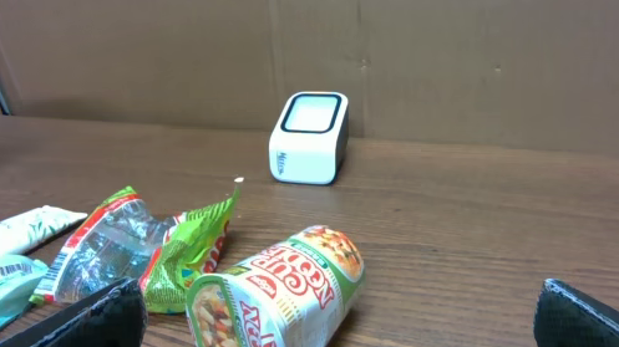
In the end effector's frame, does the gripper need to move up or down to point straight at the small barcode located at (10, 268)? down
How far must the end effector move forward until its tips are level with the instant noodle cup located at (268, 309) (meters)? 0.100
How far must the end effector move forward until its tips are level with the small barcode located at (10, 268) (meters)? 0.199
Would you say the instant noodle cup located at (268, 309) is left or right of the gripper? left
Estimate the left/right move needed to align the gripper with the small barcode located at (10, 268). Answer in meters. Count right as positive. -0.284
